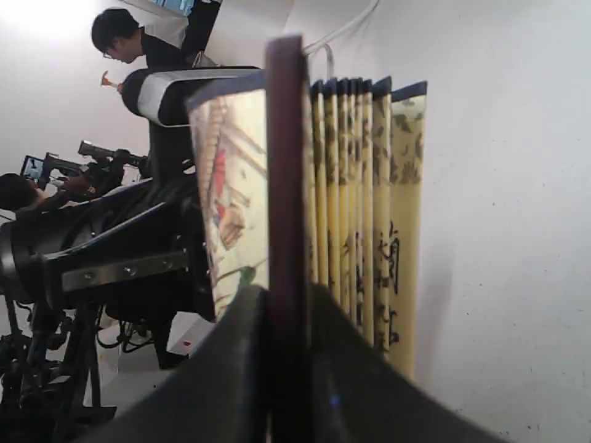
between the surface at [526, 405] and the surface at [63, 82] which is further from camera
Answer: The surface at [63, 82]
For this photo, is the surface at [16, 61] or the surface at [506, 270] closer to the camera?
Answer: The surface at [506, 270]
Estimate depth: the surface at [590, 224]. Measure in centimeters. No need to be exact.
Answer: 24 cm
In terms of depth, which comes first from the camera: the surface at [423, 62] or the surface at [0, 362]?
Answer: The surface at [423, 62]
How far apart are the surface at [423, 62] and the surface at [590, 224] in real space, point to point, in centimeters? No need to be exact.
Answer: 22 cm
